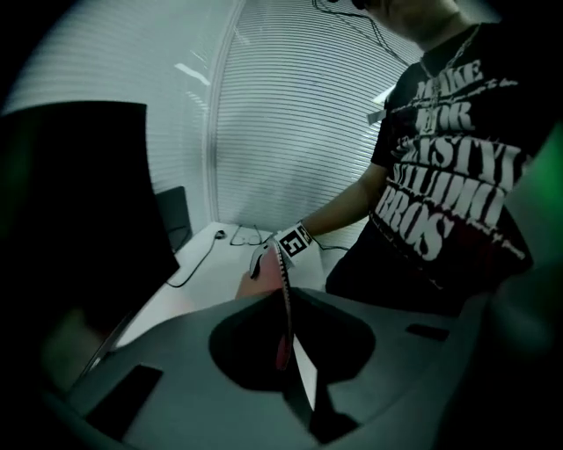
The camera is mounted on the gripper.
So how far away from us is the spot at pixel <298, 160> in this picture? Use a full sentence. The camera sees the spot at pixel <298, 160> at a depth of 58.6 cm.
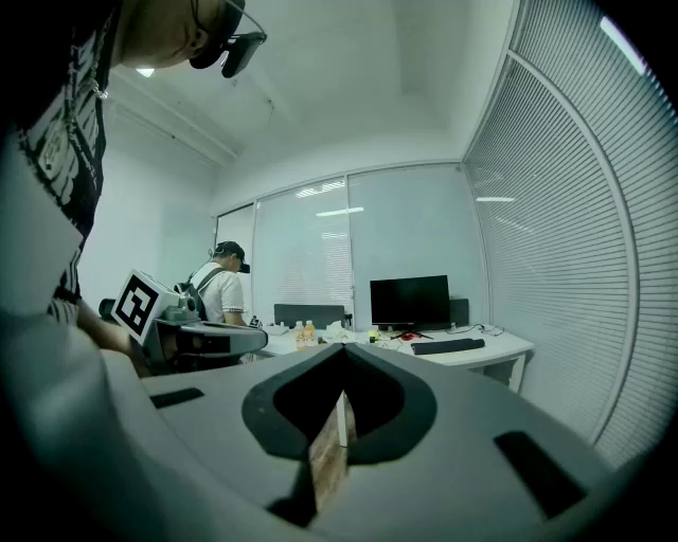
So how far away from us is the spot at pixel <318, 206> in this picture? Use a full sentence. The camera sees the spot at pixel <318, 206> at a depth of 171.2 cm.
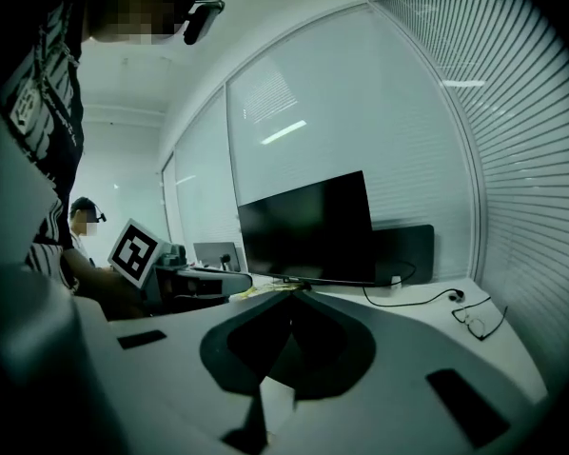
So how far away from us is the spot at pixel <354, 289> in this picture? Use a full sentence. The camera sees the spot at pixel <354, 289> at a depth of 46.3 cm.
